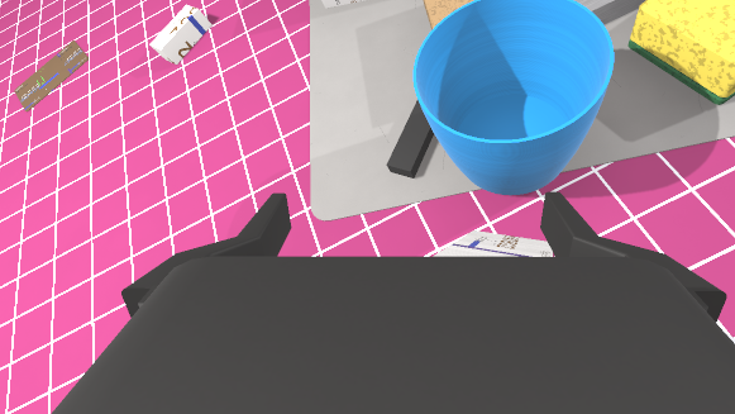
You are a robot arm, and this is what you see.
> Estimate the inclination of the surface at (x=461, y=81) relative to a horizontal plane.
81 degrees
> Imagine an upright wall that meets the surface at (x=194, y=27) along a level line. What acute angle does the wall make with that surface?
0 degrees
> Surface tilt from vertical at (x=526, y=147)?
1 degree
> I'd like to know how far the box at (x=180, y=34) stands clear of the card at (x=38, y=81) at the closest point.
11.5 cm
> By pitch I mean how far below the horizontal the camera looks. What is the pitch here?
60 degrees
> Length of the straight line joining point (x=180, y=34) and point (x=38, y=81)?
20.5 cm
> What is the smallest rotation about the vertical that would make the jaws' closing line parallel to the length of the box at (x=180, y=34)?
57 degrees
